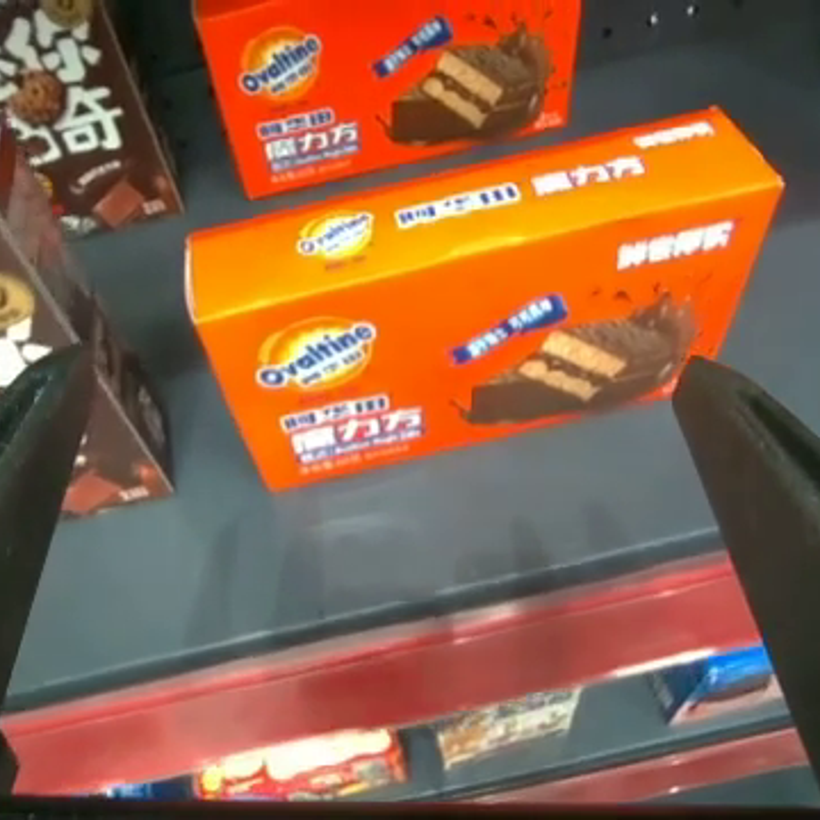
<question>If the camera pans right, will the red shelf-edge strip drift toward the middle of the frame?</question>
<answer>yes</answer>
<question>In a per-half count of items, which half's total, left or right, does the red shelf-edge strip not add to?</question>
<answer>left</answer>
